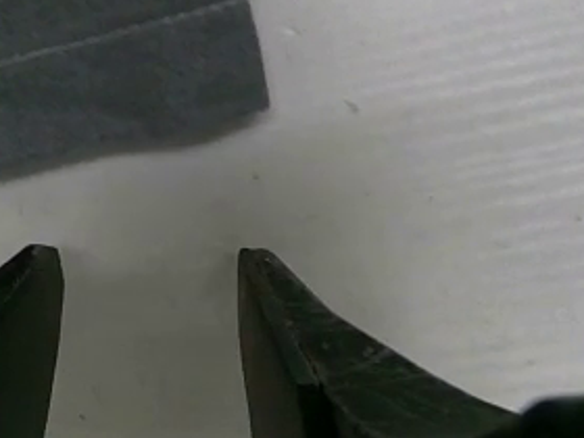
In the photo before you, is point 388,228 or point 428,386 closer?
point 428,386

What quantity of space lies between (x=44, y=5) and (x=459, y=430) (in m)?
0.104

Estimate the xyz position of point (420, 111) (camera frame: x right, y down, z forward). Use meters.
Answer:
(0.021, -0.018, 0.141)

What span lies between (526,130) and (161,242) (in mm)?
66

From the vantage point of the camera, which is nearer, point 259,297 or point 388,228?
point 259,297

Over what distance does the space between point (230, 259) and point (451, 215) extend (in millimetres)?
39

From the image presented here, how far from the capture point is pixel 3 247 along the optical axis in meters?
0.151

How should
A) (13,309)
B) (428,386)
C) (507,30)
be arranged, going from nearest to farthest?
(428,386) → (13,309) → (507,30)

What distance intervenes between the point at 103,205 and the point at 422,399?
0.274 feet

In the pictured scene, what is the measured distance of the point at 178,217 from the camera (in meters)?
0.148

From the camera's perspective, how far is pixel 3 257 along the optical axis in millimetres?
152

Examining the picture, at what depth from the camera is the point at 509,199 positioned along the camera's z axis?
0.143 meters

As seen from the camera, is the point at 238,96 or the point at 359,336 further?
the point at 238,96

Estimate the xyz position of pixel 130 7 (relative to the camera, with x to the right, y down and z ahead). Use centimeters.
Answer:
(-2.8, -3.6, 13.6)

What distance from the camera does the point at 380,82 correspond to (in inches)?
5.51

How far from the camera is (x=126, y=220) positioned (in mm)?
148

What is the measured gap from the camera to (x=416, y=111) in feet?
0.462

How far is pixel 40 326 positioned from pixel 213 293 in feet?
0.112

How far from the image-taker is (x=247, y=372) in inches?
5.44

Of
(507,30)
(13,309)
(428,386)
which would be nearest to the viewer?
(428,386)

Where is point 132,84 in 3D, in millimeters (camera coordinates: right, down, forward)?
(-28, -24, 140)

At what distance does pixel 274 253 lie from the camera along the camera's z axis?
140 mm

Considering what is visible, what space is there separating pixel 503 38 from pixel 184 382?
0.273ft
